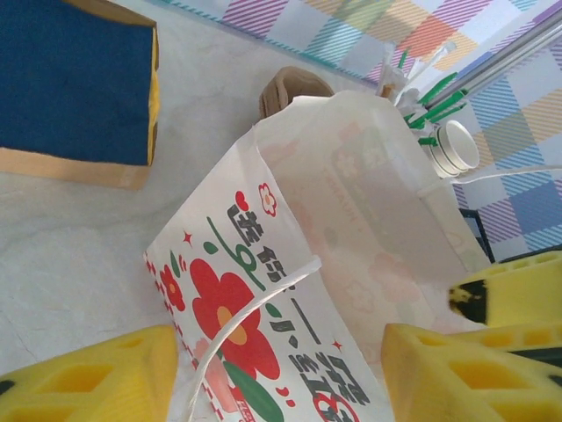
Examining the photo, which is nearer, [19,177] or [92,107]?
[19,177]

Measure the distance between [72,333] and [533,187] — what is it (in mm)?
851

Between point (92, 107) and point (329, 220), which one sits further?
point (92, 107)

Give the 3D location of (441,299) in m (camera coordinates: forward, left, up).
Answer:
(0.258, -0.124, -0.066)

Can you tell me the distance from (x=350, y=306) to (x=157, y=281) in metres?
0.198

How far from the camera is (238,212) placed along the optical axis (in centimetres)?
20.1

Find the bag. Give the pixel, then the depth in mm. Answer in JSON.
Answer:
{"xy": [369, 203], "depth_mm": 268}

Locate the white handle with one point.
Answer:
(264, 294)

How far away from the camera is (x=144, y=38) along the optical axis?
0.417 metres

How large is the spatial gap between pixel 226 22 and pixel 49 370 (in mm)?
644

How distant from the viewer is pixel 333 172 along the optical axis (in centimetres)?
28.2

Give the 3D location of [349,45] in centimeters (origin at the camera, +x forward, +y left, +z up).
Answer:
(68.7, -14.6, 33.4)

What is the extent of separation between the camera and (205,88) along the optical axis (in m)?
0.503

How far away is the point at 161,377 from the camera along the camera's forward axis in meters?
0.082

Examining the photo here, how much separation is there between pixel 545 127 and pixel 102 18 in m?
0.828

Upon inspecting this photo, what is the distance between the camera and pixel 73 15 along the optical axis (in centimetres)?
38.5

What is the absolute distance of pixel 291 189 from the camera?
327 mm

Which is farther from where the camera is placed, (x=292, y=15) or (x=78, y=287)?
(x=292, y=15)

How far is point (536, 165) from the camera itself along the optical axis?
720 mm
